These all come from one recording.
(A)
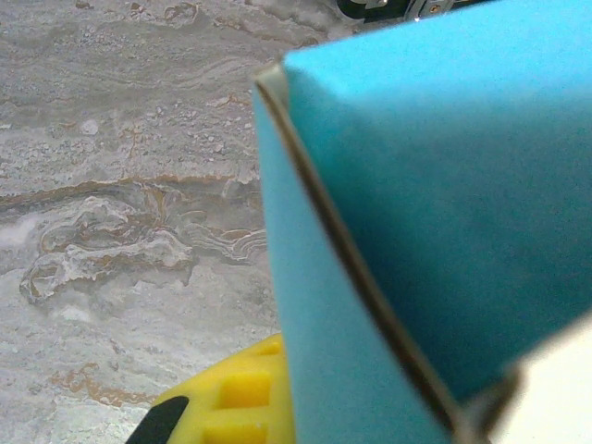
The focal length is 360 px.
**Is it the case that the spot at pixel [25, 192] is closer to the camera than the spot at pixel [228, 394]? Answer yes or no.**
no

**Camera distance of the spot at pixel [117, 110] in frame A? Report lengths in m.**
about 0.229 m

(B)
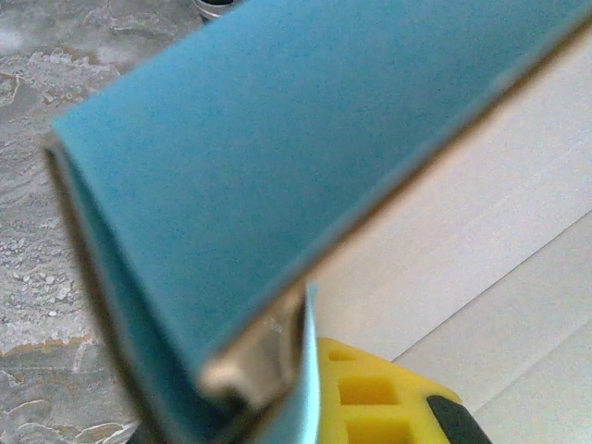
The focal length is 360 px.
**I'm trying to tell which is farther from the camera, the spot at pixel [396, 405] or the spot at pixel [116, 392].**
the spot at pixel [116, 392]

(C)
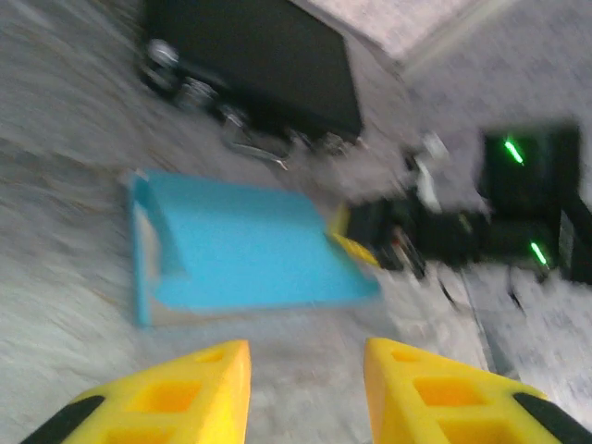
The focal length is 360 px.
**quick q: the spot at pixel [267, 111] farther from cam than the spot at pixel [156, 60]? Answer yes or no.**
yes

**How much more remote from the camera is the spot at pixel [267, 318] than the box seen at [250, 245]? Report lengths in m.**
about 0.066 m

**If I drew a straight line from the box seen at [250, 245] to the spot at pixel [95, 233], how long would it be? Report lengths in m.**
about 0.128 m

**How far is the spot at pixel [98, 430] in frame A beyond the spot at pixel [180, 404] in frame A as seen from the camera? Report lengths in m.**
about 0.149 m

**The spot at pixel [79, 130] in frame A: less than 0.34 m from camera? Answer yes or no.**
yes

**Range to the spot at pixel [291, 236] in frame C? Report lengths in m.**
about 0.349 m

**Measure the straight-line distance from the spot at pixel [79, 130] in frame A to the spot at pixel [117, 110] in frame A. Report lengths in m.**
about 0.027 m

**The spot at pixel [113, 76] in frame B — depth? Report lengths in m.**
about 0.157 m

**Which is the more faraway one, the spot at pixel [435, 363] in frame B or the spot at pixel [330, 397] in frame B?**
the spot at pixel [435, 363] in frame B

